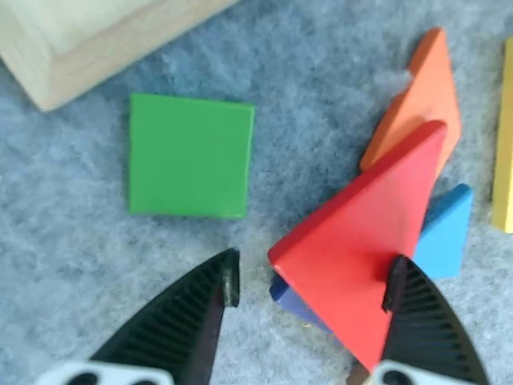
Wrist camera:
### how far away is the green square @ [191, 155] from the red triangle @ [365, 241]
Use a full sentence.
The segment joining the red triangle and the green square has a length of 0.058 meters.

### For a two-finger grasp, how wide is the green square? Tell me briefly.
Measured across, the green square comes to 0.034 meters.

